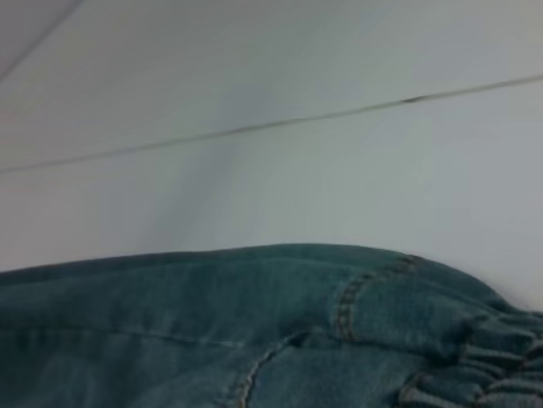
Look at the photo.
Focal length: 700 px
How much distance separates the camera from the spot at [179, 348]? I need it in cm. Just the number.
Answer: 35.8
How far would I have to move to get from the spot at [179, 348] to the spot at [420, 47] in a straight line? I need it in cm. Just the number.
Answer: 26.5
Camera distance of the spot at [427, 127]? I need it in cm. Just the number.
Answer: 41.0
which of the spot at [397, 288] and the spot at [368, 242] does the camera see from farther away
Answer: spot at [368, 242]
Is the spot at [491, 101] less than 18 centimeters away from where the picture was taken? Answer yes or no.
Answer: No
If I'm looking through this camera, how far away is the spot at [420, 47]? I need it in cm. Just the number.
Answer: 48.2
